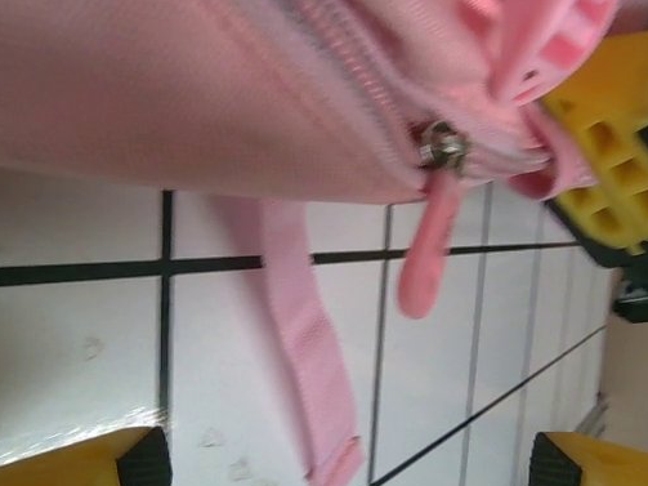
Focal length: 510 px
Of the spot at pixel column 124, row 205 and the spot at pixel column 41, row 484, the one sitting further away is the spot at pixel column 124, row 205.
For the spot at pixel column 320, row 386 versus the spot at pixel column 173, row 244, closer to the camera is the spot at pixel column 173, row 244.
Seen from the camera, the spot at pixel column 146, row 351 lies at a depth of 4.9 inches.
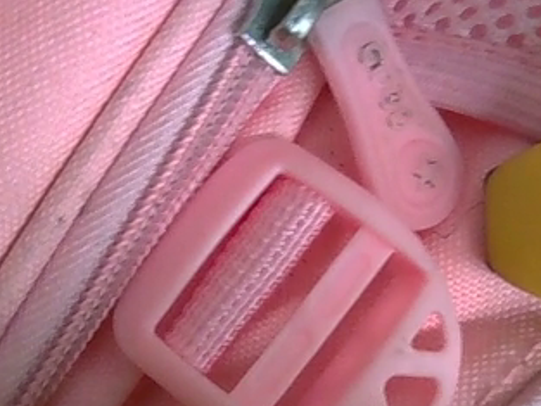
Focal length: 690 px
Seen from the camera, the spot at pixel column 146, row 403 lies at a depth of 3.5 inches.
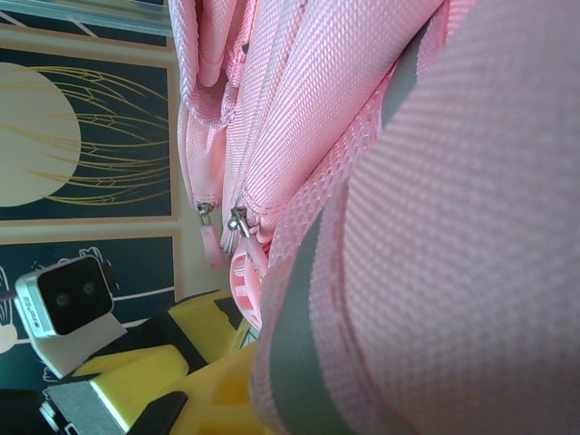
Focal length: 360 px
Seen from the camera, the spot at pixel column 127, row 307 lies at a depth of 27.7 inches.
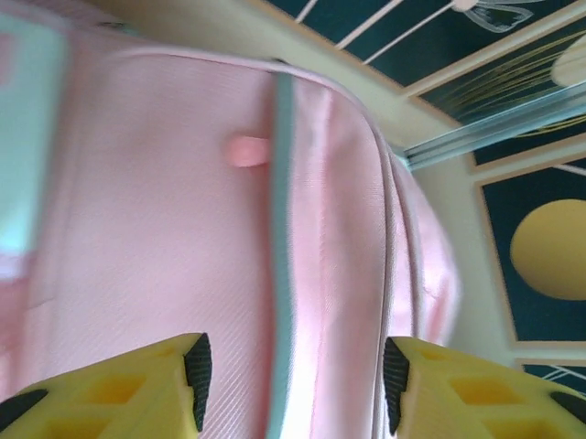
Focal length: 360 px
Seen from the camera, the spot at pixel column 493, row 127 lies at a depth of 27.7 inches.
